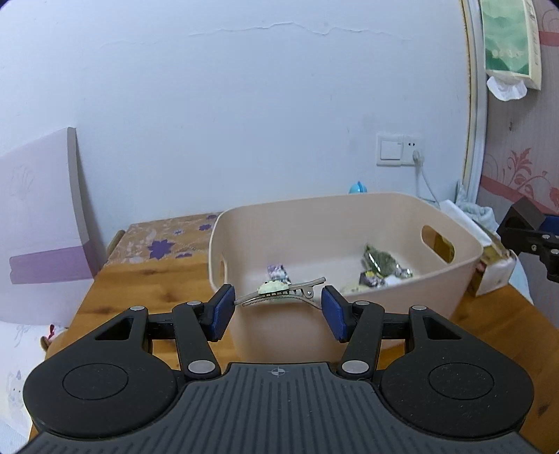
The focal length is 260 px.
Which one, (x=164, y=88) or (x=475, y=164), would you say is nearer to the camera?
(x=164, y=88)

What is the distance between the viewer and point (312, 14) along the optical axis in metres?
0.469

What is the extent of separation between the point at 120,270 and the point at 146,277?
75mm

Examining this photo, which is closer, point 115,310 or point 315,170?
point 115,310

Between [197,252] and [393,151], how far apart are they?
0.581m

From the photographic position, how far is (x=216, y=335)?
97 mm

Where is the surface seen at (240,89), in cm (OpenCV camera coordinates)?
(-8.8, -32.0, 53.4)

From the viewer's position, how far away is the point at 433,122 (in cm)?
64.9

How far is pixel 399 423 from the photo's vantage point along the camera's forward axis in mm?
38

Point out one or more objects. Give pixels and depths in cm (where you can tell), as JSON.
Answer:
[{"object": "metal hair clip", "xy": [280, 295]}, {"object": "wall socket", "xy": [411, 151], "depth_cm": 67.6}, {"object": "wooden table", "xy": [140, 290], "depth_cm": 37.7}, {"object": "beige bin", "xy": [454, 279], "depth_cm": 21.0}, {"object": "floral box", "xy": [164, 238], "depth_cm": 53.6}, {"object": "purple-white board", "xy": [42, 224]}]

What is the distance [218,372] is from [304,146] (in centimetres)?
61.7

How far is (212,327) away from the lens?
96 millimetres

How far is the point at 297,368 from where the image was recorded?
0.060 meters

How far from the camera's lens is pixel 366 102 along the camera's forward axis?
595 mm

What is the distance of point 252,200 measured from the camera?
65.8 centimetres

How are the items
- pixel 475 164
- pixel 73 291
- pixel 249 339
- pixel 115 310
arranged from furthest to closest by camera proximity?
pixel 475 164, pixel 73 291, pixel 115 310, pixel 249 339

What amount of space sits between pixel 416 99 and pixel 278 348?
2.438 feet

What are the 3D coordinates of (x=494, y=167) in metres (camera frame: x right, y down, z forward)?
(0.717, -0.204, 0.625)
